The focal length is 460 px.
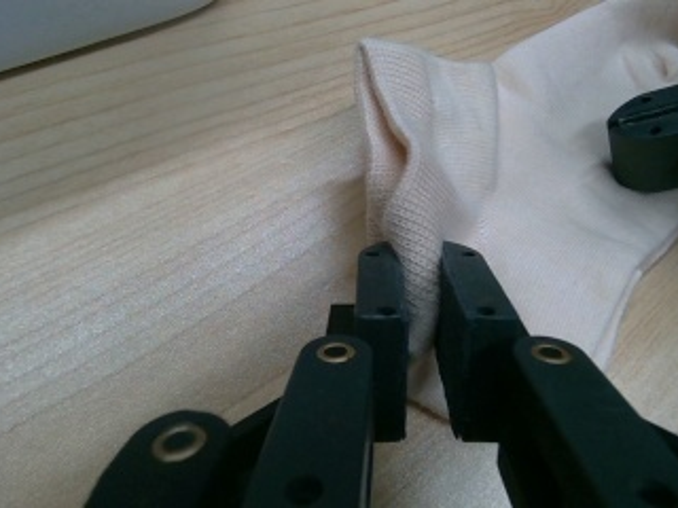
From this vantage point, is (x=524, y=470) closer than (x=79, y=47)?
Yes

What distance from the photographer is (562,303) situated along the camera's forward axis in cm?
10.1

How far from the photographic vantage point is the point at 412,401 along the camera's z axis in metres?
0.092

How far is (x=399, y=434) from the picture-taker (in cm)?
7.6

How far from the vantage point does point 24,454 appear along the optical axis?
8.8 cm

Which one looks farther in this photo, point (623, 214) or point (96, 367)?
point (623, 214)

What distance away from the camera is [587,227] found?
0.386 ft

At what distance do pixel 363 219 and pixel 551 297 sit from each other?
51 mm

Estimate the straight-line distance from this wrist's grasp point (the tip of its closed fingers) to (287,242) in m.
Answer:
0.032

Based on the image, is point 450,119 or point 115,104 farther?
point 115,104

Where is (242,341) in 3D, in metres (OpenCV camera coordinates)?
(-0.021, 0.020, 0.104)

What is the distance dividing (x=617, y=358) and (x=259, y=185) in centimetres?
10.3

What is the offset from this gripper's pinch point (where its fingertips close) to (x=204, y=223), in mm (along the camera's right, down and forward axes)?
(-50, -15, 3)

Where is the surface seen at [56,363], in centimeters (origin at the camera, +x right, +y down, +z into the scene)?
(-5.7, 2.2, 9.6)

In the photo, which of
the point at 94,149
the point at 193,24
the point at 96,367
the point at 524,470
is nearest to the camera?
the point at 524,470

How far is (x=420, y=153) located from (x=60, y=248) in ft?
0.270

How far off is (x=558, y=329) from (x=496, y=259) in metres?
0.020

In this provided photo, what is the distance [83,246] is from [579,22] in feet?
0.570

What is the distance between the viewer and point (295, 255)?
115mm

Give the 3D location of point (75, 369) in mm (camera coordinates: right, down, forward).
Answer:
(-53, 23, 96)

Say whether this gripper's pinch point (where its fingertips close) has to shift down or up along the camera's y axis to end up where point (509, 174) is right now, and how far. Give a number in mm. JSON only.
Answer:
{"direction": "up", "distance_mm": 29}

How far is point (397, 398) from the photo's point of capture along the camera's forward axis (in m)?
0.074

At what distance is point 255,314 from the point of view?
0.352 feet

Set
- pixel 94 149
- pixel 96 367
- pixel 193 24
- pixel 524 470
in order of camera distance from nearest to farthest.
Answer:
pixel 524 470
pixel 96 367
pixel 94 149
pixel 193 24

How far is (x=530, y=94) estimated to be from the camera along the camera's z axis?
14.2cm

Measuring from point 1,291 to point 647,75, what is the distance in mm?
210

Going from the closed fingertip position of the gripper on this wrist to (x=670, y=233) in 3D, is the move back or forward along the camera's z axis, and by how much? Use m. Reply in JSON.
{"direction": "forward", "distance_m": 0.022}
